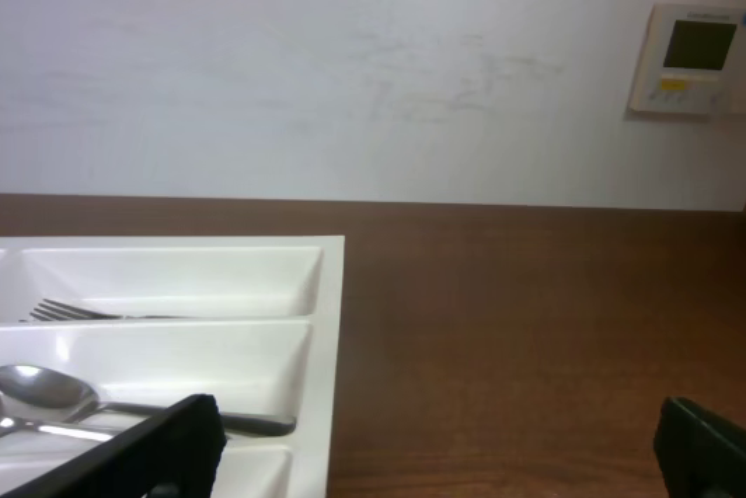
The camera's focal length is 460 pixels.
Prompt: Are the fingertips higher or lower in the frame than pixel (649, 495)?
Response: higher

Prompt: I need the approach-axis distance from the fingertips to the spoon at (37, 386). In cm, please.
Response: 15.2 cm

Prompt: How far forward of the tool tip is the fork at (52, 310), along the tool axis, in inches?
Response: 9.3 in

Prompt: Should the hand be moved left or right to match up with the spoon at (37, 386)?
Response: left

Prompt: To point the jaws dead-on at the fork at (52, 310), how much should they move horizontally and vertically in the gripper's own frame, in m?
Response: left: 0.309 m and down: 0.124 m

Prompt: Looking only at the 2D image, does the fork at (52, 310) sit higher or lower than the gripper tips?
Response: higher

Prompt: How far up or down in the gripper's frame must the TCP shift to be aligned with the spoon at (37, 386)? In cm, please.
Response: down: 12.7 cm

